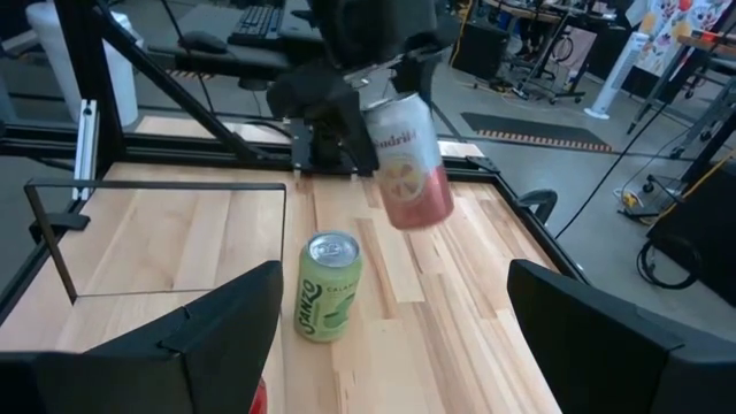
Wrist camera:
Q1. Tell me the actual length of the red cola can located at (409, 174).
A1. around 4.6 in

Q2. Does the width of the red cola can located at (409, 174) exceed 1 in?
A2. yes

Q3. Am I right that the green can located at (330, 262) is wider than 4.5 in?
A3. no

